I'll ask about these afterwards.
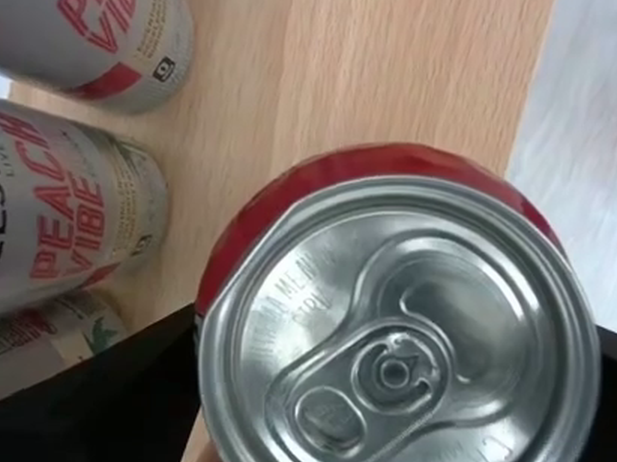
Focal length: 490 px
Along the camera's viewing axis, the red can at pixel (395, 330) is 0.073 m out.
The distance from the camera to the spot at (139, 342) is 0.082 m.
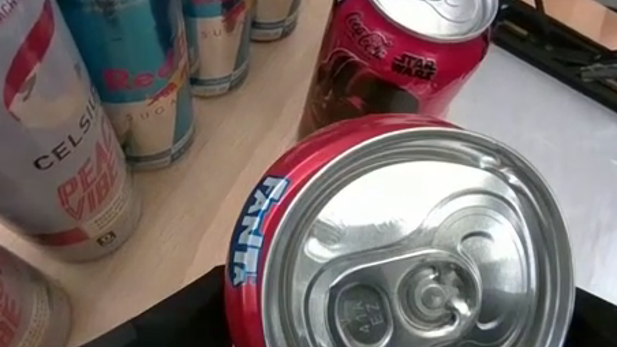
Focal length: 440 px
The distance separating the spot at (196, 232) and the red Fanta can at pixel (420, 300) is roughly 0.179 m.
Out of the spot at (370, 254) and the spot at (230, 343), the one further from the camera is the spot at (230, 343).
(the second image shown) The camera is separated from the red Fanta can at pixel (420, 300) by 0.071 m.
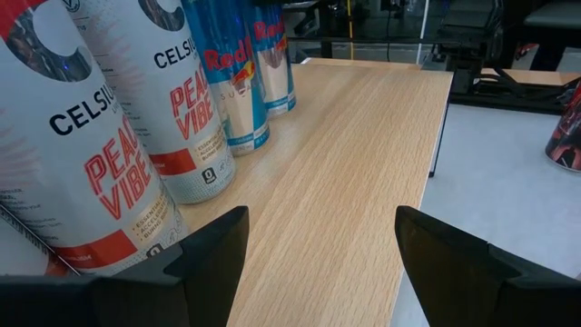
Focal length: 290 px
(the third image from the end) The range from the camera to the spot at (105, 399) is 0.063 m.
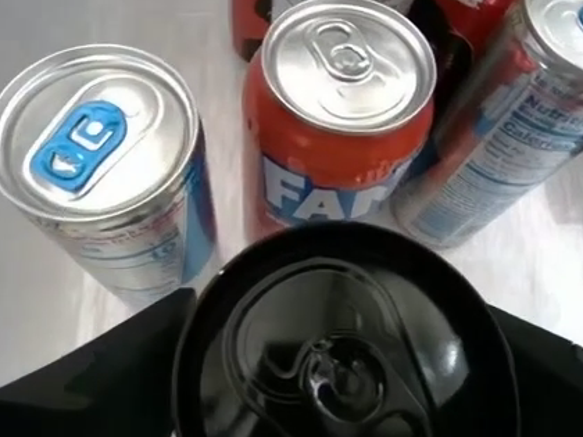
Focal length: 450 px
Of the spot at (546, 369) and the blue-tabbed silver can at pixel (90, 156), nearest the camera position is the spot at (546, 369).
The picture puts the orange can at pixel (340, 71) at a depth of 0.138 m.
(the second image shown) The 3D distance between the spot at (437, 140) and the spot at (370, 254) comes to 0.023 m.
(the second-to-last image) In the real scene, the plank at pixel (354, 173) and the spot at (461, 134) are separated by 0.339 m, point to point.
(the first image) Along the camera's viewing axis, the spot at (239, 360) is 0.075 m out.
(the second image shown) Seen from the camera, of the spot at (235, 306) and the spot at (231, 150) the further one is the spot at (231, 150).
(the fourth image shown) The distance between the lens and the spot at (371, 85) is 0.137 m.
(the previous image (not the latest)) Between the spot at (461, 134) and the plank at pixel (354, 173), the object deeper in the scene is the spot at (461, 134).
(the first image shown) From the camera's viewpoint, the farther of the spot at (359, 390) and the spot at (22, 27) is the spot at (22, 27).
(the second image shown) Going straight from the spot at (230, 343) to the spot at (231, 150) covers 0.170 m.
